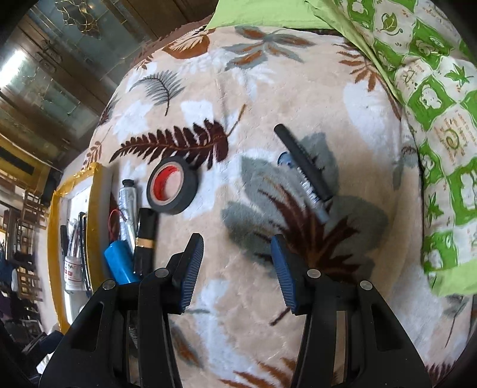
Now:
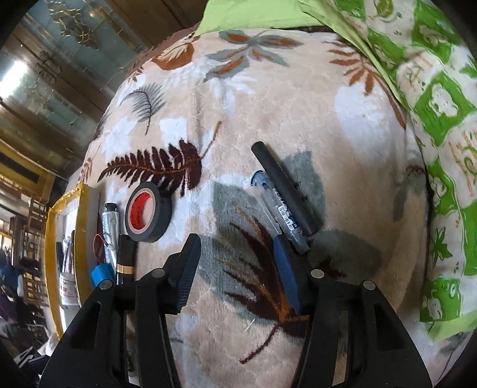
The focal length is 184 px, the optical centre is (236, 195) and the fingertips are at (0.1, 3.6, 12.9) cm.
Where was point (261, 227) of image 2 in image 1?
[287, 193]
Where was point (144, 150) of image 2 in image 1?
[164, 129]
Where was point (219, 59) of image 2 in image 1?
[236, 51]
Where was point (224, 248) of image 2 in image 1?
[254, 213]
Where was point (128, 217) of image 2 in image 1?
[151, 190]
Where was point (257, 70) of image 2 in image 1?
[275, 63]
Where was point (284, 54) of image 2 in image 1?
[299, 52]
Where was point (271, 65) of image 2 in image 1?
[288, 60]
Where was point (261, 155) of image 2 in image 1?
[282, 135]
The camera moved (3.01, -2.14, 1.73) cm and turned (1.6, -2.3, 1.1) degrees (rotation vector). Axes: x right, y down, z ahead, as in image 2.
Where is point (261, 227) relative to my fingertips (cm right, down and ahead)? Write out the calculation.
Match in image 1: (287, 193)
Lens distortion: small
With the camera's turn undone = (287, 193) rotated by (-1.6, 2.3, -1.1) degrees = (295, 197)
Shift in x = 295 − 261 = 34 px
Pixels from centre = 295 − 236 = 59 px
Depth = (focal length × move right − pixels from centre × move ahead) / shift = (184 × 3.01 − 59 × 1.73) / 34 = (553.84 − 102.07) / 34 = 451.77 / 34 = 13.3 cm
Right of the camera = (x − centre x) × depth / focal length = (261 − 236) × 13.3 / 184 = 1.8 cm
Down from the camera = (y − centre y) × depth / focal length = (227 − 195) × 13.3 / 184 = 2.3 cm
Offset = (right, down, depth) − fingertips = (1.8, 2.3, 13.3) − (0.1, 3.6, 12.9) = (1.7, -1.3, 0.4) cm
If I closed now, would that point be between the fingertips? maybe
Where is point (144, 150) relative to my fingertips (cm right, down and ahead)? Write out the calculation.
Match in image 1: (164, 129)
Lens distortion: too large to triangulate
Depth by eye ≈ 21.0 cm
Right of the camera ≈ -11.8 cm
Down from the camera ≈ -5.8 cm
Offset = (right, down, depth) − fingertips = (-11.8, -5.8, 21.0) − (0.1, 3.6, 12.9) = (-11.9, -9.4, 8.1) cm
If I closed now, would that point be between the fingertips? no
